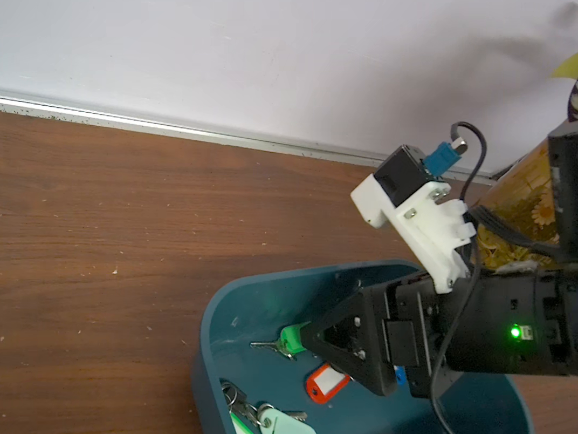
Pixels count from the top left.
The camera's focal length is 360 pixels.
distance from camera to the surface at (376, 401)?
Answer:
0.315 m
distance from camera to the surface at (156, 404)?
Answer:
0.223 m
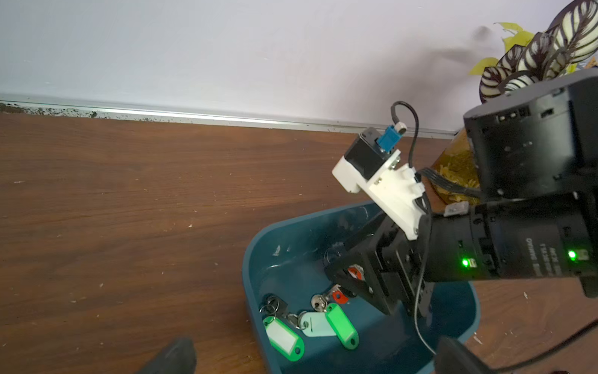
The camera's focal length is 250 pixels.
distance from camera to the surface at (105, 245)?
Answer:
0.258 m
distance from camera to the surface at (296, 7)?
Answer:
0.358 m
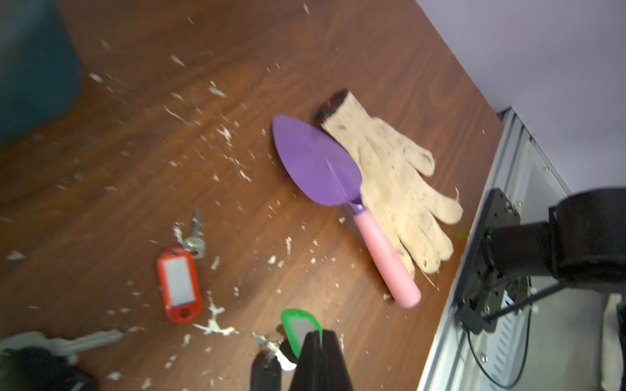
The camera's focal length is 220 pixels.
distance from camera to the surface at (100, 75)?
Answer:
0.162 m
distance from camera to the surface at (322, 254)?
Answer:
0.211 m
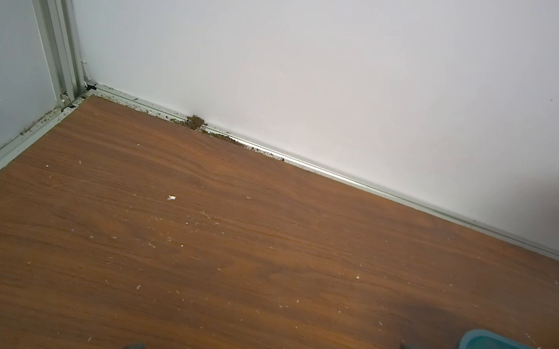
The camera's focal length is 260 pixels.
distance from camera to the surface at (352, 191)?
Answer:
0.440 m
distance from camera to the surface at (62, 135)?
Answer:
0.311 m
